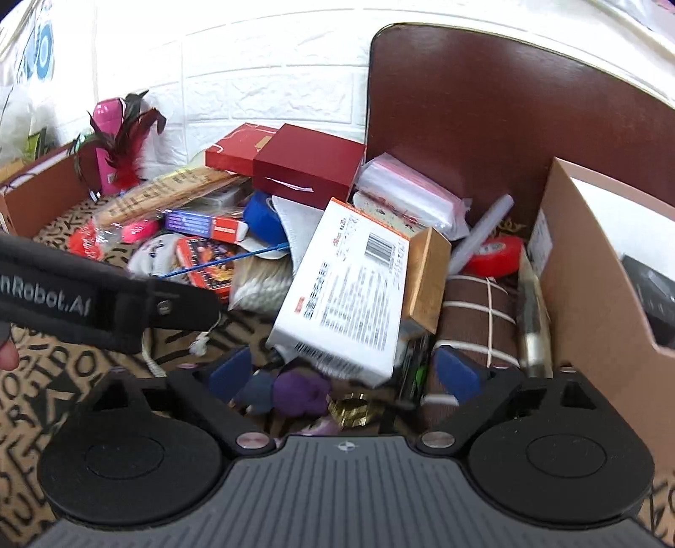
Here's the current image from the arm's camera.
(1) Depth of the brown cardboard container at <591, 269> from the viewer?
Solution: 15.3 cm
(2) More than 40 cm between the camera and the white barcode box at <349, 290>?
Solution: No
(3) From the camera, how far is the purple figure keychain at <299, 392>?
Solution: 18.4 cm
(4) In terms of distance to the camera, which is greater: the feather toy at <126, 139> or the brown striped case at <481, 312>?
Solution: The feather toy
